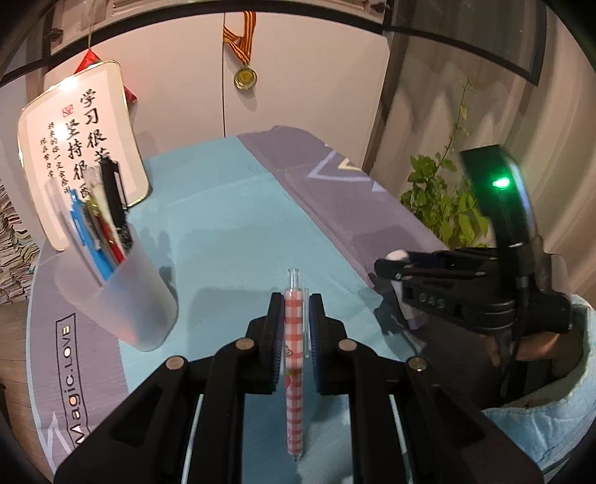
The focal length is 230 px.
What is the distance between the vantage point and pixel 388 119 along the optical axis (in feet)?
2.48

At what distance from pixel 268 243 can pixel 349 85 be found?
64.3cm

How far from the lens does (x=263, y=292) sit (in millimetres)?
209

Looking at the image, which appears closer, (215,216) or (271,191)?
(215,216)

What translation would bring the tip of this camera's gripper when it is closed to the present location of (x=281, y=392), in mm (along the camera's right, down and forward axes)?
(-13, 79, 17)

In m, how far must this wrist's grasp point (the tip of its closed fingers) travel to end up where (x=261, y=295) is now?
0.09

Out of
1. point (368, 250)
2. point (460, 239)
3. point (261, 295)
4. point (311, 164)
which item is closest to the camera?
point (261, 295)

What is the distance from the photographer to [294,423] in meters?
0.09

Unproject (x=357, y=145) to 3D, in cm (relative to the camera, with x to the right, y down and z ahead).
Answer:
(22.2, -37.5, 79.8)

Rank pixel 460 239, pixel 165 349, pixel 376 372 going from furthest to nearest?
pixel 460 239
pixel 165 349
pixel 376 372

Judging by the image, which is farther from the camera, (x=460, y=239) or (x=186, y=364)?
(x=460, y=239)

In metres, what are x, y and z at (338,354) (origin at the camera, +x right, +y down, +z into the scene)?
(0.014, 0.040, 0.075)

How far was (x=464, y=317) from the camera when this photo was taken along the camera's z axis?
9.7cm

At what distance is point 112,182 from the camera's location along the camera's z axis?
0.346 feet

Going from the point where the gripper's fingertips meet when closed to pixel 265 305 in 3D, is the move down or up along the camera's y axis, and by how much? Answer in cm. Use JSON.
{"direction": "down", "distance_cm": 2.1}

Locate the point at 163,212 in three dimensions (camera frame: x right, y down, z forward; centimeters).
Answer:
(-18.1, -4.1, 26.5)

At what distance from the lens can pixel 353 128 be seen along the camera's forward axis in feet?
2.40

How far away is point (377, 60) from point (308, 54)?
10.23 inches

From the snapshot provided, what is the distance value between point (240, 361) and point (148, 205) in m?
0.30

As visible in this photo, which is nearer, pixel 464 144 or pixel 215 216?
pixel 215 216

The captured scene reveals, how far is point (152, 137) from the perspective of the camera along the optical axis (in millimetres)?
473

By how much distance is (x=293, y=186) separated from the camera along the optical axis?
12.79 inches

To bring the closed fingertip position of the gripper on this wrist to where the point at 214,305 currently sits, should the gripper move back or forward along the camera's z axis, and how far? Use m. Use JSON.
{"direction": "forward", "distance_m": 0.063}

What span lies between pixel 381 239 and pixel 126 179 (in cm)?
36.0

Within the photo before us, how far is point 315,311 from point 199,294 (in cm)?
14.2

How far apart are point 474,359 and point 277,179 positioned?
352mm

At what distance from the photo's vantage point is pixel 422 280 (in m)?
0.13
